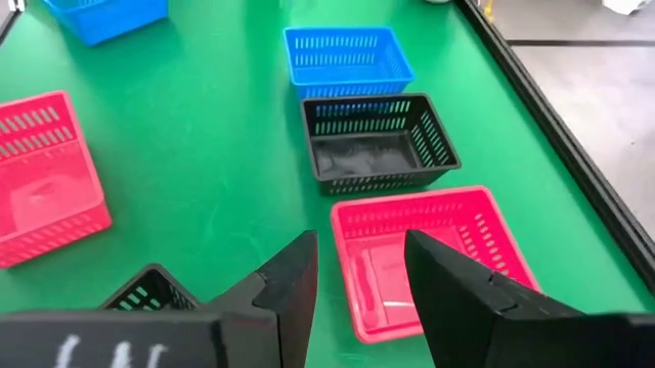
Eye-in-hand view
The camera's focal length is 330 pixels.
Query: Where is the red basket at pixel (455, 214) left-right relative to the gripper fingers, and how far?
a: left: 112 mm
b: right: 112 mm
Result: b
Query: Which side would I find the black basket at pixel (379, 142) on relative to my fingers, left or right?
a: left
b: right
Result: b
Query: How far must I push the gripper forward so the fingertips line up with the blue basket at pixel (346, 60)?
a: 407 mm
b: 201 mm
Result: a
